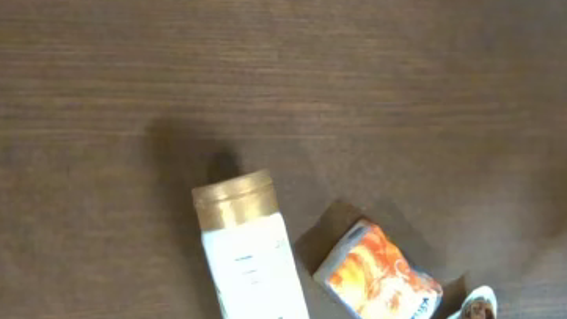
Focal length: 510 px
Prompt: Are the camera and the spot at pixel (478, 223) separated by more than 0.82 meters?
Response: No

